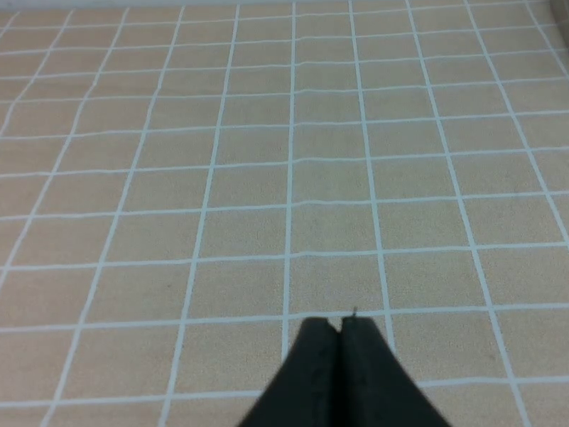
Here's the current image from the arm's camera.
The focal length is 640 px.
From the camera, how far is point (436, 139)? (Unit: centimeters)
The camera is 39.2 cm from point (436, 139).

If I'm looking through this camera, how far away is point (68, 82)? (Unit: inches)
Around 18.9 in.

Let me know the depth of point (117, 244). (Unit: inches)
Its depth is about 13.6 in.

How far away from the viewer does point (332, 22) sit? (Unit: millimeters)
Its depth is about 521 mm.

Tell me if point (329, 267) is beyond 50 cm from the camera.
no

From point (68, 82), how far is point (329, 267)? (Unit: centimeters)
Best guess: 26.9 cm.

